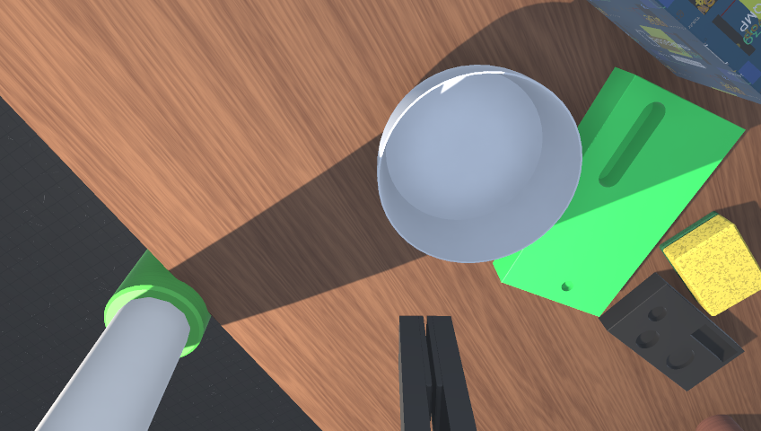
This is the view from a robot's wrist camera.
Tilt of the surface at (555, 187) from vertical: 5 degrees
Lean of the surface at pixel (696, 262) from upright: 90 degrees
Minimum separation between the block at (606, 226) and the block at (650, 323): 3.2 cm
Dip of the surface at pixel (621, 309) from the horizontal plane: 90 degrees
